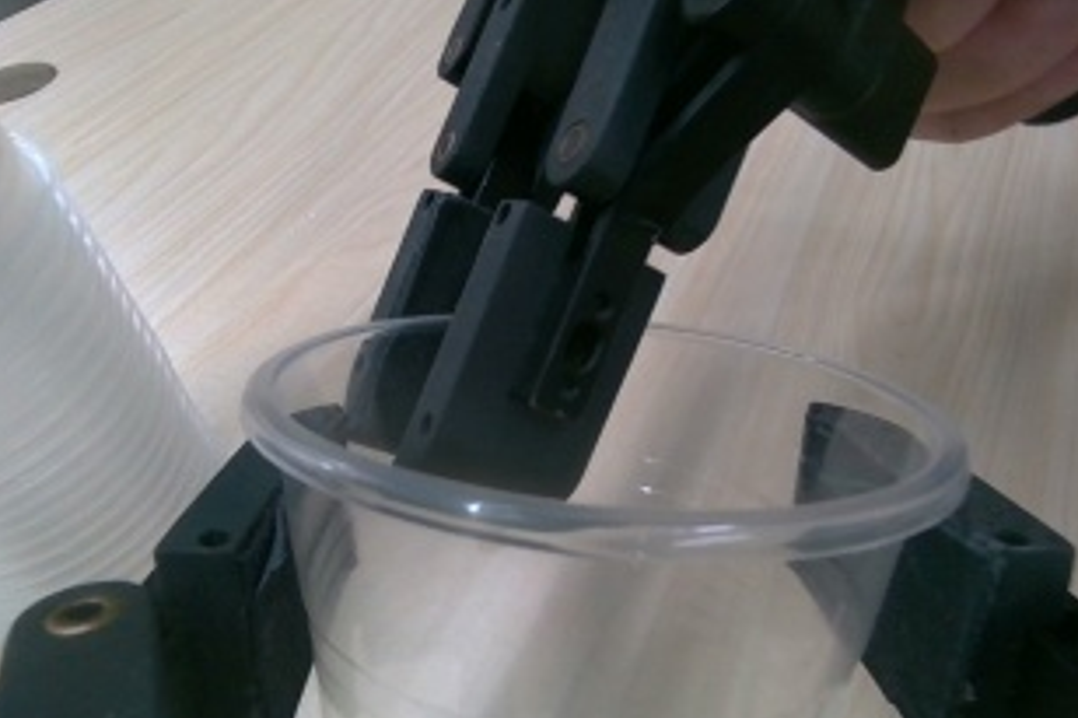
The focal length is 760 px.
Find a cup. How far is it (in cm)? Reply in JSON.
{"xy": [593, 646], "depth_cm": 6.1}
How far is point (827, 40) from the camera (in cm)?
7.9
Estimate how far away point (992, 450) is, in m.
0.19
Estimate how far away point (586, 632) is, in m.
0.06
